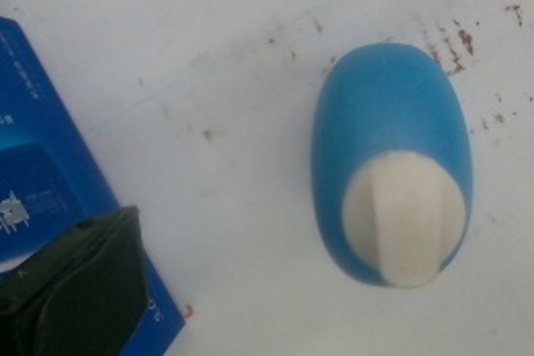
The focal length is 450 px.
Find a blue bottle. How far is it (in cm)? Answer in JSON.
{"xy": [391, 162], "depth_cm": 11.7}
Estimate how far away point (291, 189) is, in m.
0.31
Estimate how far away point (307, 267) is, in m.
0.32
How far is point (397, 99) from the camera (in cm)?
13.5
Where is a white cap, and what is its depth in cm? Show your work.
Location: (404, 205)
Edge pixels: (359, 170), (445, 257)
Size in the image = √((445 - 359)² + (257 - 170)²) = 122 px
Actual size ≈ 3.2 cm
Depth = focal length · actual size / size in the image = 450 · 3.2 / 122 = 11.8 cm
